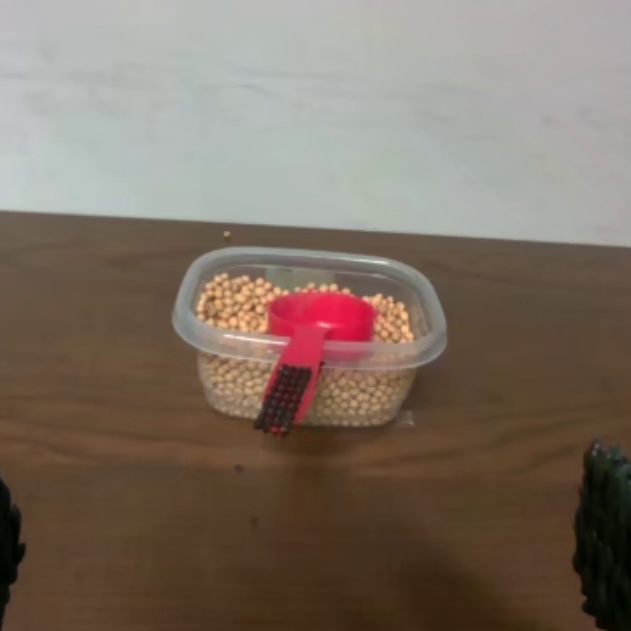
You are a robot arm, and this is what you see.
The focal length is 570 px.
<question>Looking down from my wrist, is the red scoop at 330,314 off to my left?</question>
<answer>No</answer>
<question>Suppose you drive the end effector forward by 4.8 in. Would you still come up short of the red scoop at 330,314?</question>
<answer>Yes</answer>
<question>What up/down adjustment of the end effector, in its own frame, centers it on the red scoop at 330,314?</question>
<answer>Down by 3.0 in</answer>
